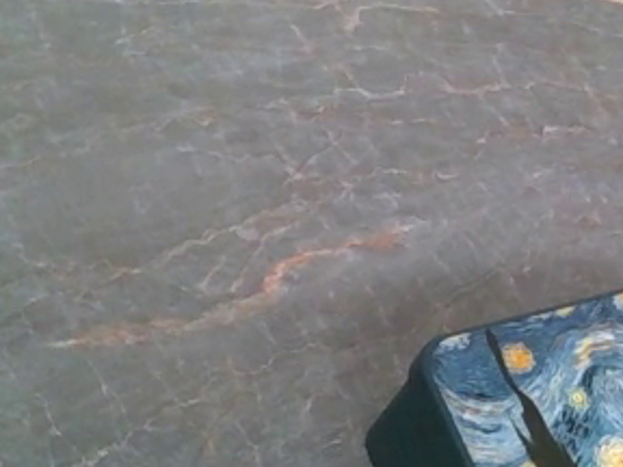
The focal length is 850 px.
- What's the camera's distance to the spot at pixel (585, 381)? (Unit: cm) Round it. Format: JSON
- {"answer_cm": 32}
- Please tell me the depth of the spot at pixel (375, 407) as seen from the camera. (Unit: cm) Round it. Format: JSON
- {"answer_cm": 37}
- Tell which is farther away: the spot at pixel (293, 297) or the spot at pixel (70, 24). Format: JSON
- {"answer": "spot at pixel (70, 24)"}
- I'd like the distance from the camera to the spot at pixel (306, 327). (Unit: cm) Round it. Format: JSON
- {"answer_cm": 39}
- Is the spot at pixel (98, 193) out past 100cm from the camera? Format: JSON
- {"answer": false}
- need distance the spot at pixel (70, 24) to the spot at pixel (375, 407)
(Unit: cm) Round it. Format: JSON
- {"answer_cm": 25}
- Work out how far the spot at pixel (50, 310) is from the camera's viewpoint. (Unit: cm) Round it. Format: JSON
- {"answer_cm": 36}
